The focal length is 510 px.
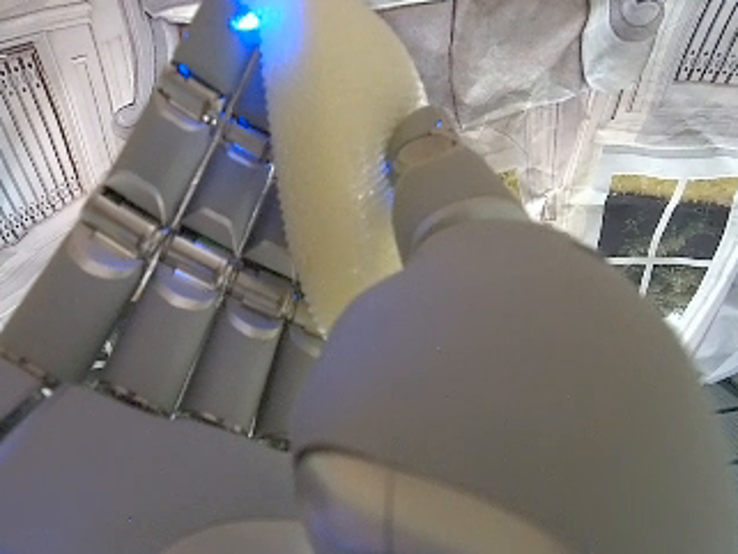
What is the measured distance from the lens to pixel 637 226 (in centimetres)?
90.0

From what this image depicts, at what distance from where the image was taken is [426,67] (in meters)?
0.688

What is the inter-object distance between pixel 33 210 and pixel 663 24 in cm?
79.8

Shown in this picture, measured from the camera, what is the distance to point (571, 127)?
0.802 metres

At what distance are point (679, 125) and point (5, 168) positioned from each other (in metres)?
0.865

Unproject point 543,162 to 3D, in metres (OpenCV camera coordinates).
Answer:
(0.230, -0.146, 0.793)

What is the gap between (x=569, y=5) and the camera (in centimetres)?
71.3

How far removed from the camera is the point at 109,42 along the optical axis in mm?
491

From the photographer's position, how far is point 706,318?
3.344ft

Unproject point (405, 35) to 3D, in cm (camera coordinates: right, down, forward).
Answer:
(3.7, -27.2, 66.3)

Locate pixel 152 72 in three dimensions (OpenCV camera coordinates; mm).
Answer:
(-248, -217, 553)

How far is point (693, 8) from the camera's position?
28.83 inches

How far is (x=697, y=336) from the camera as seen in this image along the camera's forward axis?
1066 mm

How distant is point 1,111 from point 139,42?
159 mm

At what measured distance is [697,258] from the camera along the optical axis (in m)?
0.937

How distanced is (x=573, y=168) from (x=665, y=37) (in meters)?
0.171
